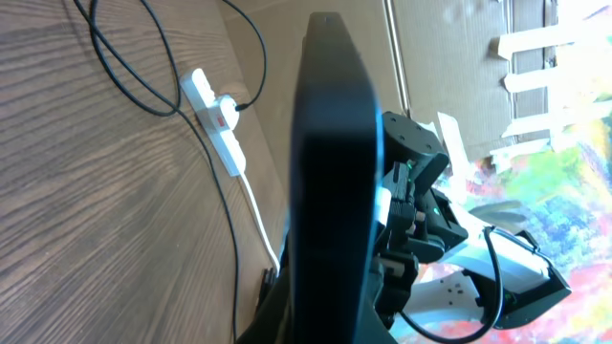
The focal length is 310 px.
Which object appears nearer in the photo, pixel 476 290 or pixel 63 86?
pixel 63 86

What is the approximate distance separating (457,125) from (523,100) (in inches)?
7.88

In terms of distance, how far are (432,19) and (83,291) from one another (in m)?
0.939

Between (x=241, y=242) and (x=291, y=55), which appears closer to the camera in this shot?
(x=241, y=242)

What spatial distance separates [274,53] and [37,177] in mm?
743

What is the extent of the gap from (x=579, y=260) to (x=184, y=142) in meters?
1.445

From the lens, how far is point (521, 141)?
97.1 cm

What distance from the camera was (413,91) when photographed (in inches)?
35.86

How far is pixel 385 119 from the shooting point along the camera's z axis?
263 mm

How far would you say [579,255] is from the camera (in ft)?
3.768

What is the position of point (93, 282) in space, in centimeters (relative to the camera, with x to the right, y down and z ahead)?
(-17.7, 9.1, 25.5)

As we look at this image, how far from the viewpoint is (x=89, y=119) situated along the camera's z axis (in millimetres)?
294

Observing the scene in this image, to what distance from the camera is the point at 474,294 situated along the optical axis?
0.448m

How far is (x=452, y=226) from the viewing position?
0.308 meters

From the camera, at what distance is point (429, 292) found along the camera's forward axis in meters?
0.468

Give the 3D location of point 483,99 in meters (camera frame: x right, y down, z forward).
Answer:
(0.526, -0.217, 0.920)

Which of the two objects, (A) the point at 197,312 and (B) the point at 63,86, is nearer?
(B) the point at 63,86

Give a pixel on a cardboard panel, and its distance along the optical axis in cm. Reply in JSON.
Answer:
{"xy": [449, 57], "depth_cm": 87.4}
